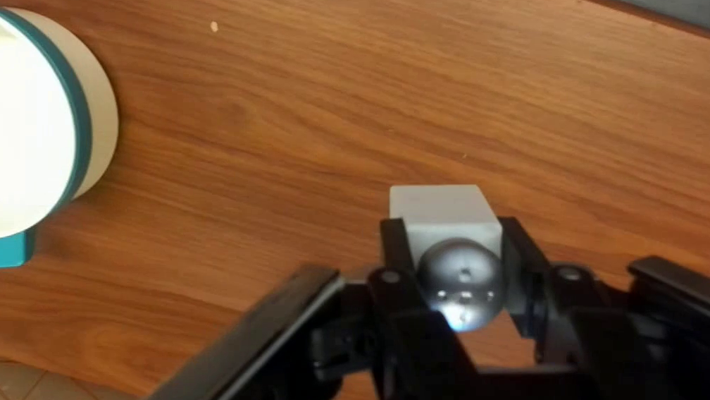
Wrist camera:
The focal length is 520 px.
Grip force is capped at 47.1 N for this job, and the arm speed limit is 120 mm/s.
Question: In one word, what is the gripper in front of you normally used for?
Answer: Grasping

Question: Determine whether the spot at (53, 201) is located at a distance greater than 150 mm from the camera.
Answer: Yep.

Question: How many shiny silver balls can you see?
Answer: Just one.

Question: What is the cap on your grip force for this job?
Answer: Your grip force is capped at 47.1 N.

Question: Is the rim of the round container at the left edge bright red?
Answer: No, the rim of that round container is teal, not red.

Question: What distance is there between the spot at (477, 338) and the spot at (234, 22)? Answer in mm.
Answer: 250 mm.

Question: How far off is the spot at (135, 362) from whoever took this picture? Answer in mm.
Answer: 367 mm.

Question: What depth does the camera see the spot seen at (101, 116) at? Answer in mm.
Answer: 295 mm.

